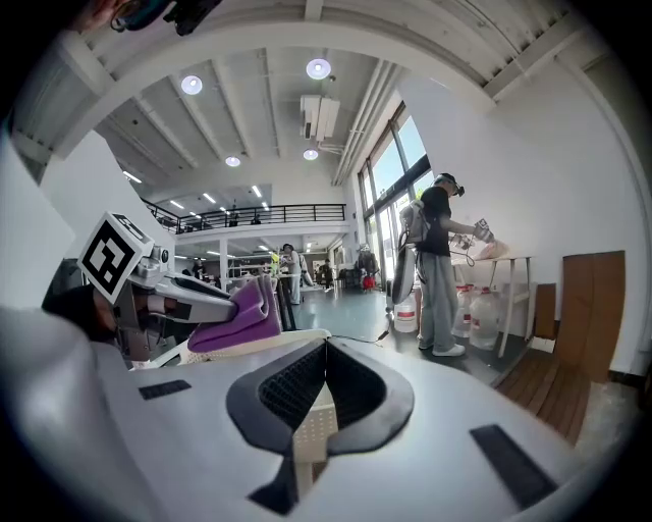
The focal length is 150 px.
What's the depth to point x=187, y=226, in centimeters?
I'd say 508.9 cm.
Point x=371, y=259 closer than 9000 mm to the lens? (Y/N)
Y.
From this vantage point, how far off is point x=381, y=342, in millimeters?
1411 mm or so.
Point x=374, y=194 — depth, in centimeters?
Depth: 424.0 cm.
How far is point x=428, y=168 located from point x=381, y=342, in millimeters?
The distance is about 2847 mm.
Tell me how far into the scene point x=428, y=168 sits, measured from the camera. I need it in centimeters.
It's 217.2 cm away.
